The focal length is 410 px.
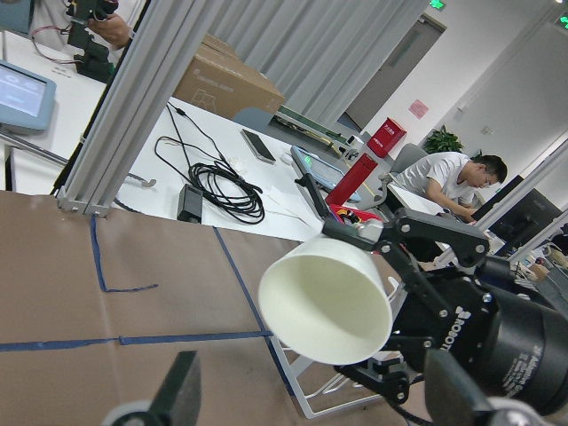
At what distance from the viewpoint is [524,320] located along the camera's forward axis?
28.3cm

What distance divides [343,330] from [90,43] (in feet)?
3.498

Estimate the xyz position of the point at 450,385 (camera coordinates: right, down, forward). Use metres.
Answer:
(0.051, 0.053, 0.128)

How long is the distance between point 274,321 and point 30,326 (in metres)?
0.292

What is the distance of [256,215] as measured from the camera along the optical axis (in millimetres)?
1083

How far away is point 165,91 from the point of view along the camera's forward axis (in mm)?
515

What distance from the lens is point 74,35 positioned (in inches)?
40.61

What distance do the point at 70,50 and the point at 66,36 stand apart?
1.53 inches

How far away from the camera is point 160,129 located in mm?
1115

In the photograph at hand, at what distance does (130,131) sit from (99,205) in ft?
0.438

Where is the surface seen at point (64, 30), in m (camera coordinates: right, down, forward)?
(-0.580, -0.482, 1.073)

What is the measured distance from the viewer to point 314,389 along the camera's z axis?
2.069 ft

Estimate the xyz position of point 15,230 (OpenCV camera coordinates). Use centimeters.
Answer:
(-33.7, 1.9, 51.2)

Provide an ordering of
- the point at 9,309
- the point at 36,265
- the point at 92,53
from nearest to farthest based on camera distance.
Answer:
the point at 9,309, the point at 36,265, the point at 92,53

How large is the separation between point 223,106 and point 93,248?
8.845ft

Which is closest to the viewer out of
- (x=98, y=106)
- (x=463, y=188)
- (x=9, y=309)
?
(x=9, y=309)

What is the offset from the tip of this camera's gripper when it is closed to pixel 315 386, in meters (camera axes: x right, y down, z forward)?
(0.033, 0.208, 0.477)

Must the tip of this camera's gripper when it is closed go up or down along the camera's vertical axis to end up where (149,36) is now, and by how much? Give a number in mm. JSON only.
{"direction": "up", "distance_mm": 257}

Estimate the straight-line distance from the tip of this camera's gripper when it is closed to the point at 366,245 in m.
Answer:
0.159

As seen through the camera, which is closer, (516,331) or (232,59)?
(516,331)

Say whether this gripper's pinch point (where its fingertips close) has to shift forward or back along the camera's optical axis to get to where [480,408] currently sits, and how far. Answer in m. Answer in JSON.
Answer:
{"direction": "back", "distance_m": 0.049}

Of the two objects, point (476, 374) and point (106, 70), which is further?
point (106, 70)

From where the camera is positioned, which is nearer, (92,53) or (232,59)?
(92,53)

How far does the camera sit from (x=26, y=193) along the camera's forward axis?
0.669 metres

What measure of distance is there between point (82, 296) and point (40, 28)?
0.939 metres

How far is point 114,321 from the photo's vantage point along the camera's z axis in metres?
0.505

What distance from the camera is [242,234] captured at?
2.724 ft
